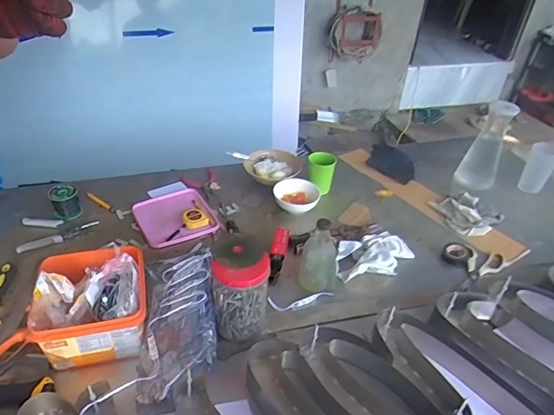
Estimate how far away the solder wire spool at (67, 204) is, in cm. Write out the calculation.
Edge pixels: (59, 183), (71, 219)
Real size ≈ 9.9 cm
Apparent size = √((71 − 59)² + (219 − 183)²) = 38 px
Focal length ≈ 430 px
Distance from the camera = focal length × real size / apparent size = 430 × 9.9 / 38 = 112.0 cm
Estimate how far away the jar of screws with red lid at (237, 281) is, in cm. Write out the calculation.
Edge pixels: (240, 234), (240, 342)
Real size ≈ 20.5 cm
Apparent size = 342 − 234 = 108 px
Distance from the camera = focal length × real size / apparent size = 430 × 20.5 / 108 = 81.6 cm
